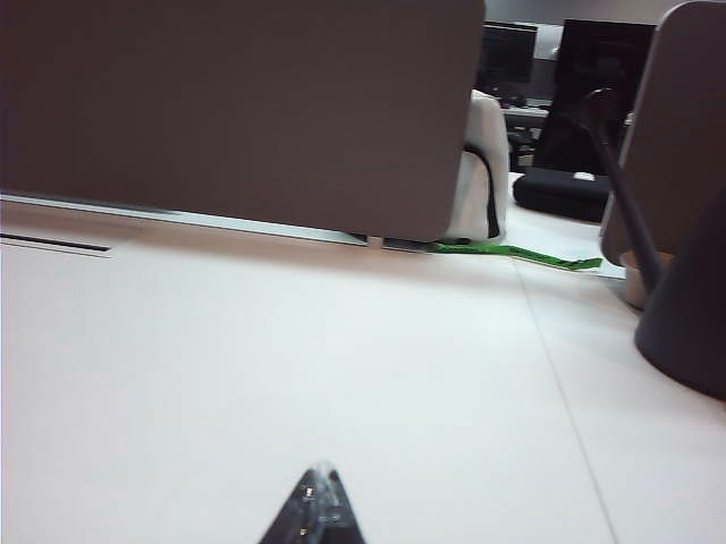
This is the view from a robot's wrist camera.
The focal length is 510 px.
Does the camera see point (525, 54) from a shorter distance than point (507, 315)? no
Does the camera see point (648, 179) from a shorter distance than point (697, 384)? no
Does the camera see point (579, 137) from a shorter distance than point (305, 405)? no
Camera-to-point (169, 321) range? Roughly 499 mm.
